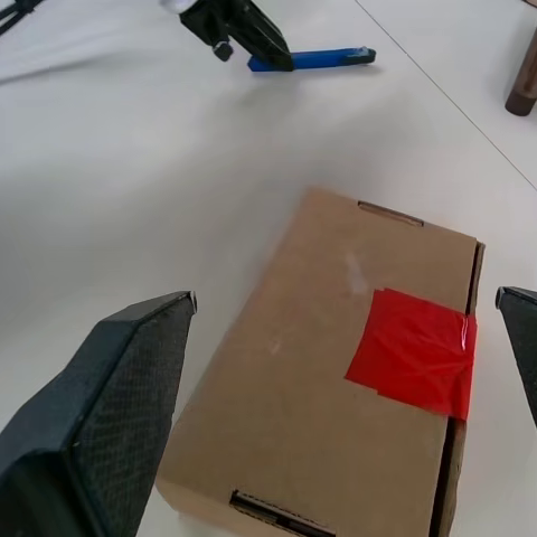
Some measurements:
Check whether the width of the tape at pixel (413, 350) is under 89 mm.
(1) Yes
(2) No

1

